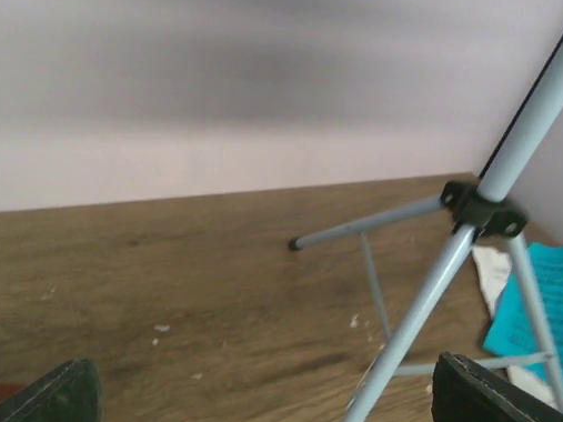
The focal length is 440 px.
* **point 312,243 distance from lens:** 0.60 metres
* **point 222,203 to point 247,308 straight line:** 0.21 metres
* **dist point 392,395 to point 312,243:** 0.22 metres
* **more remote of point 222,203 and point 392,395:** point 222,203
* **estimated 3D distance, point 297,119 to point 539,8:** 0.46 metres
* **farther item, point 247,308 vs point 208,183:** point 208,183
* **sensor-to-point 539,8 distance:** 0.75 metres
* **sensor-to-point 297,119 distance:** 0.68 metres
